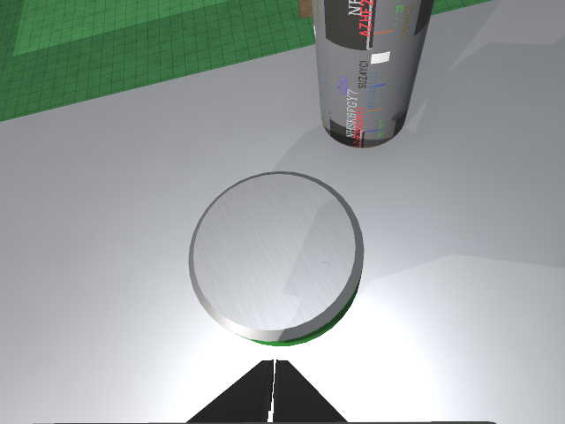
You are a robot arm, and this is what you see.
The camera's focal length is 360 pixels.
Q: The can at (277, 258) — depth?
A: 0.168 m
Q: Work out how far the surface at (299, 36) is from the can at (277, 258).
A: 1.399 m
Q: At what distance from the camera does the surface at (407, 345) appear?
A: 0.176 m
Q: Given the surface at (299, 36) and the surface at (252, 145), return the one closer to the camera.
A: the surface at (252, 145)
